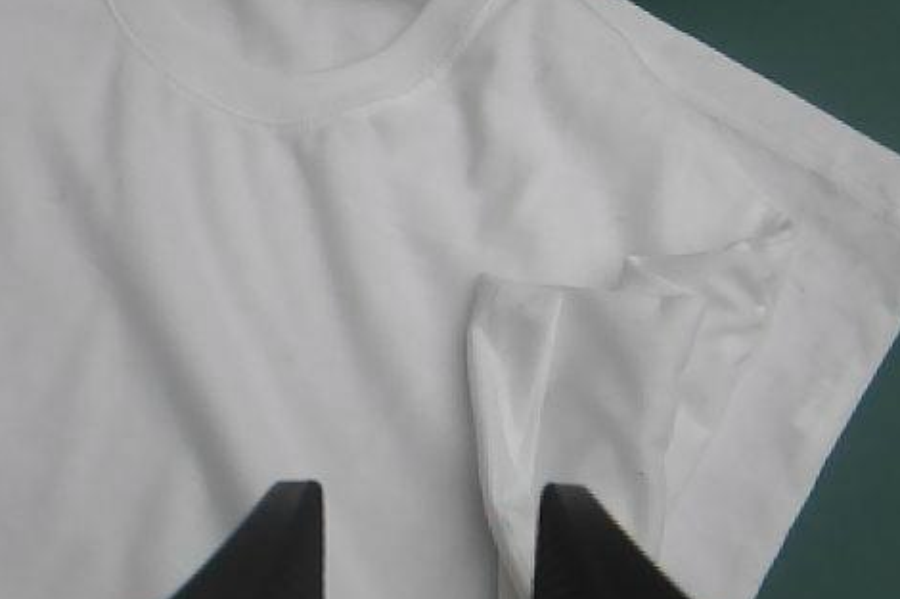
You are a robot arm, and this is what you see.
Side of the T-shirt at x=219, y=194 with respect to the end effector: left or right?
left

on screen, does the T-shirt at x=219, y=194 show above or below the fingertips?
above

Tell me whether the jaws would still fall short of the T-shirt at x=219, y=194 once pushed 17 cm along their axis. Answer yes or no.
yes

